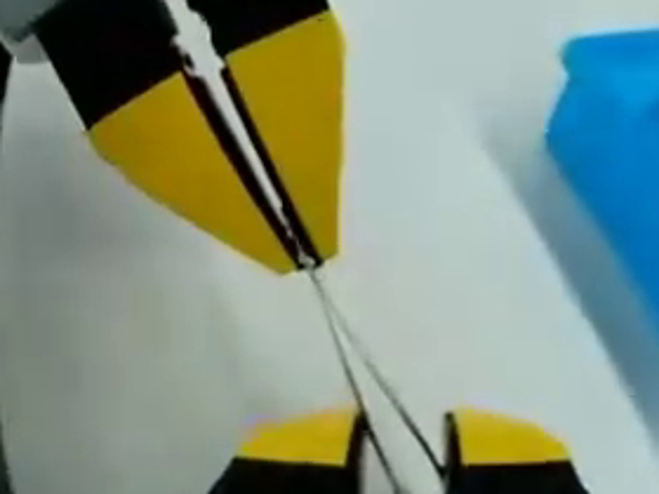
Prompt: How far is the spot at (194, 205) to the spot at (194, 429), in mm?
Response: 96mm

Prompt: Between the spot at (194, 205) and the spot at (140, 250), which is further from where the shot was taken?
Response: the spot at (140, 250)

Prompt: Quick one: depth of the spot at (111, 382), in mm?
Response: 163mm

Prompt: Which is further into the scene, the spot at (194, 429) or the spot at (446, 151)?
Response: the spot at (446, 151)

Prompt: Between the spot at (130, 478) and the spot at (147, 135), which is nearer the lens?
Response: the spot at (147, 135)

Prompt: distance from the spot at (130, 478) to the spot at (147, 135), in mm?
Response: 122mm

